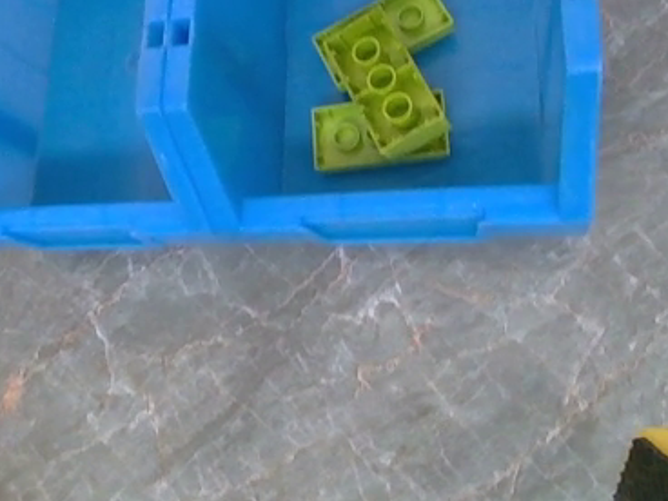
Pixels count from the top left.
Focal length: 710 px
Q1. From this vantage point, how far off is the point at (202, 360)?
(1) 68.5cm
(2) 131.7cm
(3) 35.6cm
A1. 3

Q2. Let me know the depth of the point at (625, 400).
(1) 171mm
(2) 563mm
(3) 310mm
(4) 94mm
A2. 3

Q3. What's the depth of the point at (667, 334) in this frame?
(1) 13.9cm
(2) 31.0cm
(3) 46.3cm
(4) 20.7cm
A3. 2

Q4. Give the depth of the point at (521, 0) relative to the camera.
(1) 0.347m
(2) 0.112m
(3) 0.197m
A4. 1

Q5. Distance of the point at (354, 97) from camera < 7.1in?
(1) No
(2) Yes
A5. 1

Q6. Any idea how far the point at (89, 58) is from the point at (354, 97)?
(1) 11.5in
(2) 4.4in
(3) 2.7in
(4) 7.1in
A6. 4

